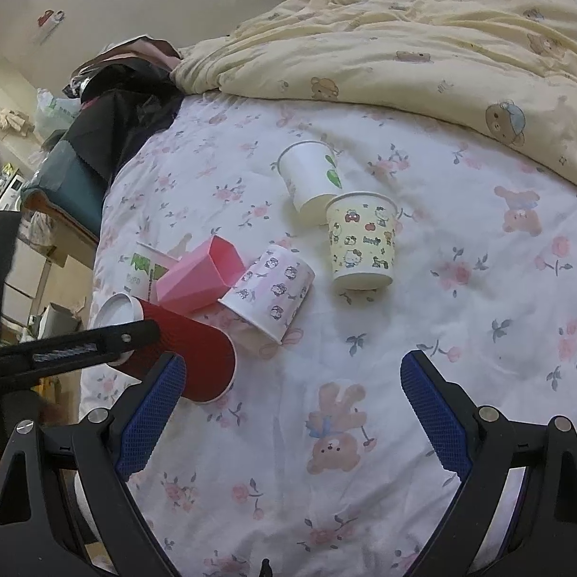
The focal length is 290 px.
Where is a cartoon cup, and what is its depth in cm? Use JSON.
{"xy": [361, 218], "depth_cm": 23.5}
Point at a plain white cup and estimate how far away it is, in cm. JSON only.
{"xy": [305, 164], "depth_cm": 30.4}
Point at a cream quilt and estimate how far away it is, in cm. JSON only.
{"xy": [390, 50], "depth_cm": 32.8}
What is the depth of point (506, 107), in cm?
21.4
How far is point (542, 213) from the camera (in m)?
0.203
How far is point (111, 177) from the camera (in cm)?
60.1
